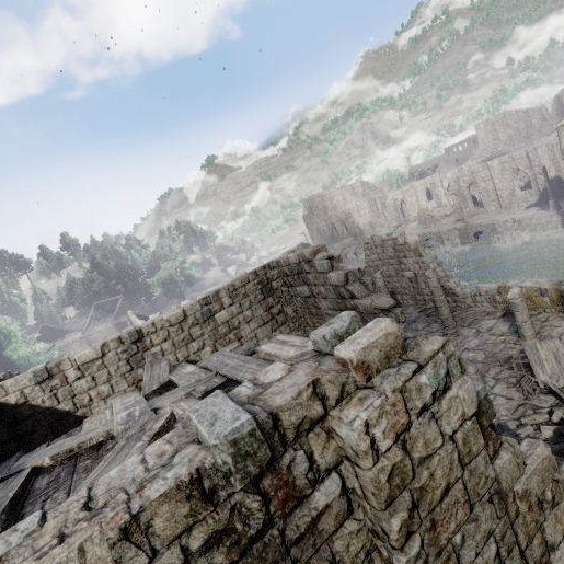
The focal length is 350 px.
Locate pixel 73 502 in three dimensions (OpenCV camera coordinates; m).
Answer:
(-1.47, 1.55, 2.63)

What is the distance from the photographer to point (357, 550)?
9.74 feet

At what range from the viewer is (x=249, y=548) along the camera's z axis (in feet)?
8.37

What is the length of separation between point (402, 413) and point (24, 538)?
275 centimetres

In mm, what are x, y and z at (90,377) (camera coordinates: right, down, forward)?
(-5641, 2778, 10707)

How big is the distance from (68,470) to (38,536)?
172 inches

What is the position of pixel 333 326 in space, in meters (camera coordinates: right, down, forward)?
(0.52, 0.45, 3.56)

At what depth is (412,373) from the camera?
291 centimetres

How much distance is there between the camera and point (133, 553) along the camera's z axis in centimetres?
222

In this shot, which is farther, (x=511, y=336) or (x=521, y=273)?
(x=521, y=273)

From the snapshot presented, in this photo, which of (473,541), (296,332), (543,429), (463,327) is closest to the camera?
(473,541)

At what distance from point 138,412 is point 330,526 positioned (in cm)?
506

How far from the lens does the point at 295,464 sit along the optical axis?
2718mm

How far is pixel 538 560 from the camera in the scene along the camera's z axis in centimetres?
418

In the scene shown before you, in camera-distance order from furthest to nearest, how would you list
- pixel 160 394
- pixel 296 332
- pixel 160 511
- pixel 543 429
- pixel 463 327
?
pixel 463 327
pixel 296 332
pixel 543 429
pixel 160 394
pixel 160 511

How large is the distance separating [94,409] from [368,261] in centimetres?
1840

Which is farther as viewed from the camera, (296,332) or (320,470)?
(296,332)

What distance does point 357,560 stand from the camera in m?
2.97

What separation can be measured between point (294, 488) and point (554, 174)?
48816mm

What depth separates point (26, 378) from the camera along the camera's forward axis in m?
10.0

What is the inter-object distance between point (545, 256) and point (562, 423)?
2628 centimetres

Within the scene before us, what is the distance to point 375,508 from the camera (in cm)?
278
